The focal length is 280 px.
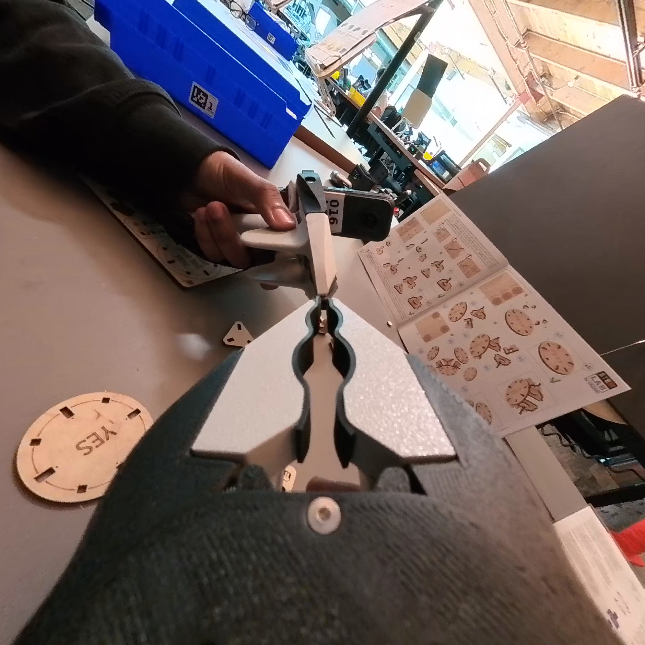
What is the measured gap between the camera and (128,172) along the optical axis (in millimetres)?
238

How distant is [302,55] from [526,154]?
3118 millimetres

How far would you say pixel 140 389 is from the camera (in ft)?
0.56

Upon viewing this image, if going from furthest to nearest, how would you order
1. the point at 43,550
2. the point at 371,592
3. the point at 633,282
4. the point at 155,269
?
the point at 633,282, the point at 155,269, the point at 43,550, the point at 371,592

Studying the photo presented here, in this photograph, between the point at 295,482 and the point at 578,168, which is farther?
the point at 578,168

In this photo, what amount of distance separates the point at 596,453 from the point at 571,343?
6.325 feet

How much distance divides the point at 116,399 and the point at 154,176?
18.8 centimetres

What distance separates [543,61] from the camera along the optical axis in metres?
4.84

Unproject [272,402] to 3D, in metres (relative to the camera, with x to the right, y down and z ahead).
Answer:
(-0.014, 0.022, 0.076)

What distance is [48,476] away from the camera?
12.5 centimetres

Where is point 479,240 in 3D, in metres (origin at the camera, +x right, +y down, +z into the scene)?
(0.223, -0.116, 0.391)

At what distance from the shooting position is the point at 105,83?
8.61 inches

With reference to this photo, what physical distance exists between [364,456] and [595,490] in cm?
311.4

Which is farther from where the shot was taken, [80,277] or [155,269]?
[155,269]

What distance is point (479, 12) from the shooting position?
472.9 centimetres

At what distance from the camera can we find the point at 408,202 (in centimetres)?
269.8

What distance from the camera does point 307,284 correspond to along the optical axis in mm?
190

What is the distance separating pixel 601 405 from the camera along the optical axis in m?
0.28

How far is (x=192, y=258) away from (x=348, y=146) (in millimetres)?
973

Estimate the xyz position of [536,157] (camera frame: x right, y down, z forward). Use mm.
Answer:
(341, -263, 439)

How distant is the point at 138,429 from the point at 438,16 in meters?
7.37

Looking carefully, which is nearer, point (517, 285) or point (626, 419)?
point (626, 419)

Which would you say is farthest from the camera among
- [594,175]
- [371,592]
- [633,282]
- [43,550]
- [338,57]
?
[338,57]
